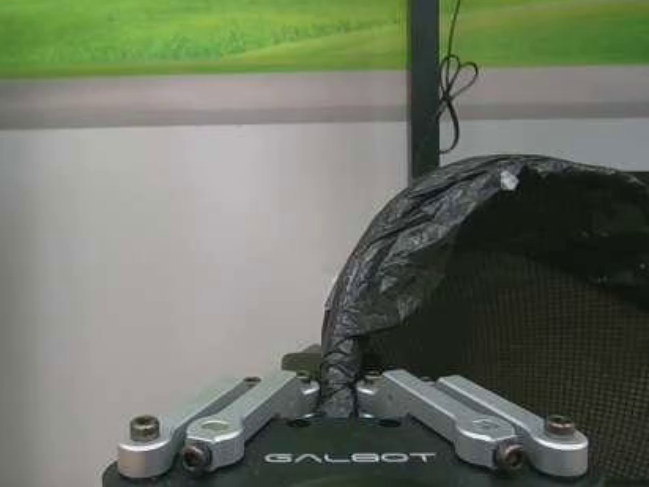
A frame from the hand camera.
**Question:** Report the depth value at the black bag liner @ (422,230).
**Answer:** 20.0 centimetres

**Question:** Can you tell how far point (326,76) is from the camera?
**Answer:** 101.4 centimetres

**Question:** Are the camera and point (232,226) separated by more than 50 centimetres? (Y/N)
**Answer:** Y

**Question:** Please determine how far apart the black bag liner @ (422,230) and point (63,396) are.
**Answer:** 101.0 centimetres

